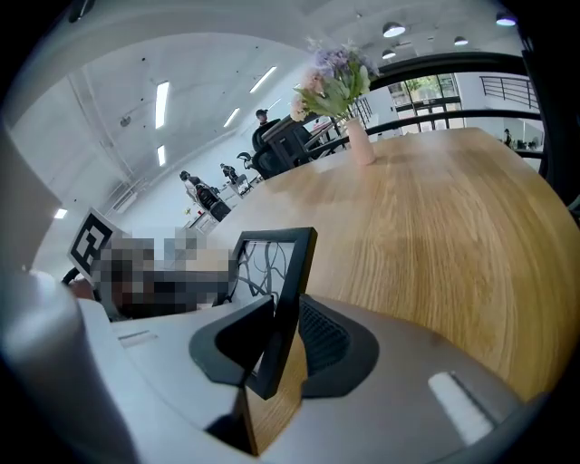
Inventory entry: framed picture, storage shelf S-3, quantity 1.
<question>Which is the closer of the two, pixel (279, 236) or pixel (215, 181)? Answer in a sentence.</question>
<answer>Pixel (279, 236) sits closer.</answer>
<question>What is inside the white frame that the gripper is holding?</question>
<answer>The frame is black, not white; it holds a picture of dark, branching lines.</answer>
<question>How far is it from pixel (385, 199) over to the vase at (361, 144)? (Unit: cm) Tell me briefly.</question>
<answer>About 19.4 cm.</answer>
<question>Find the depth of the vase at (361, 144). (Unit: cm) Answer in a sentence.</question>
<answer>The vase at (361, 144) sits about 30.3 cm away.</answer>
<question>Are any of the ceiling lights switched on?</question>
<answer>Yes, several are lit.</answer>
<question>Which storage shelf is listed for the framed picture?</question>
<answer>The framed picture is listed on storage shelf S-3.</answer>
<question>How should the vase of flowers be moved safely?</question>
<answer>Grip the body of the vase gently and keep it upright so the flowers don't spill out.</answer>
